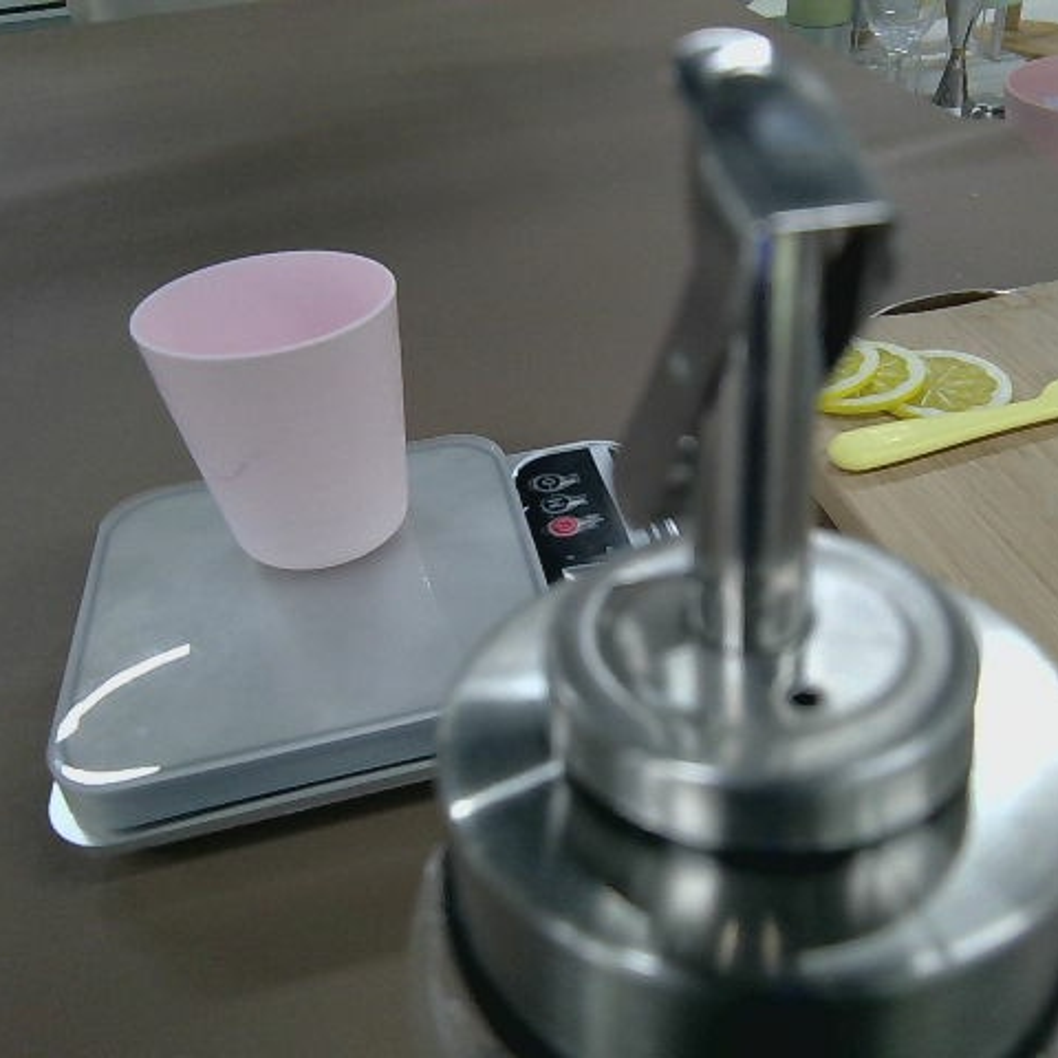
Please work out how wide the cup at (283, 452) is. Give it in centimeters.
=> 6.5 cm.
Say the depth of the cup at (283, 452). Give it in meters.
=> 0.294 m.
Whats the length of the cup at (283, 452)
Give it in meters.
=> 0.101 m.
